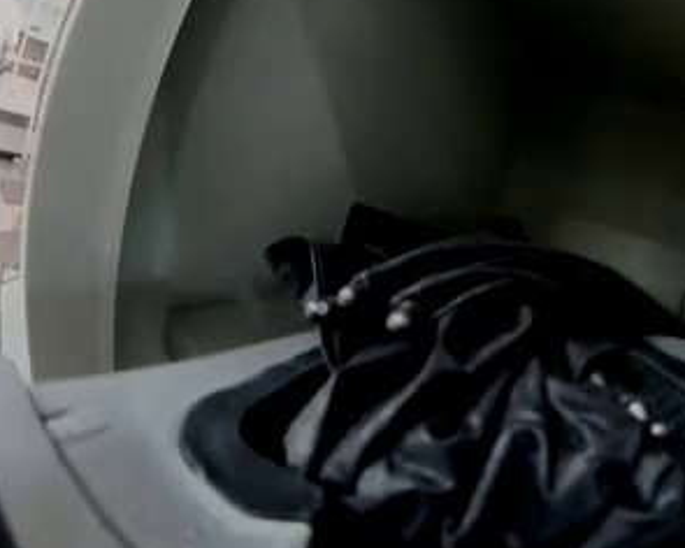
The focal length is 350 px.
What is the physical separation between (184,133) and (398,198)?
0.142m

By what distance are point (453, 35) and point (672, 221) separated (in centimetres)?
28.9

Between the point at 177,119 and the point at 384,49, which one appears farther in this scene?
the point at 384,49

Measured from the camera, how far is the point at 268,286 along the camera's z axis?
0.622 ft

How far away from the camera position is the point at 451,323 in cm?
9.6

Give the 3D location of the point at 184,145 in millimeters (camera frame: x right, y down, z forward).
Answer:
(-59, -43, 127)

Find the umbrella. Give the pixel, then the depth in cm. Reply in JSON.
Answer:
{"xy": [456, 368], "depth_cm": 9.2}

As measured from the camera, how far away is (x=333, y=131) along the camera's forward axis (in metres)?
0.168

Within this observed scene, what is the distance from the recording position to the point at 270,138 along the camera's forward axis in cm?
14.9

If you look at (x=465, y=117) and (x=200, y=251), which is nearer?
(x=200, y=251)

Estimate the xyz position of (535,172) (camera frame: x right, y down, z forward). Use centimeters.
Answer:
(20.9, -10.5, 33.7)

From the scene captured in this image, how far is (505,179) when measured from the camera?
35.3cm

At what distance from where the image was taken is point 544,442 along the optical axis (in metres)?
0.073

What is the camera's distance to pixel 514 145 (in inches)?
13.15

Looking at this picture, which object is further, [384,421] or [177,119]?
[177,119]

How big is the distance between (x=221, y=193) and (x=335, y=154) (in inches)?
2.39

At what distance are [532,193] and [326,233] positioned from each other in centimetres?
26.8

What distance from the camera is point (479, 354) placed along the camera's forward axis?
3.67 inches
